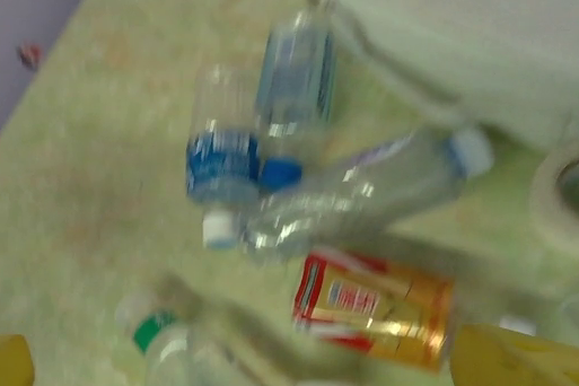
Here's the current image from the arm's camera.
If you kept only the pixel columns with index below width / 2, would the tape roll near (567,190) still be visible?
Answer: No.
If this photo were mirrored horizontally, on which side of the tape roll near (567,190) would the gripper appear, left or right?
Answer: Right.
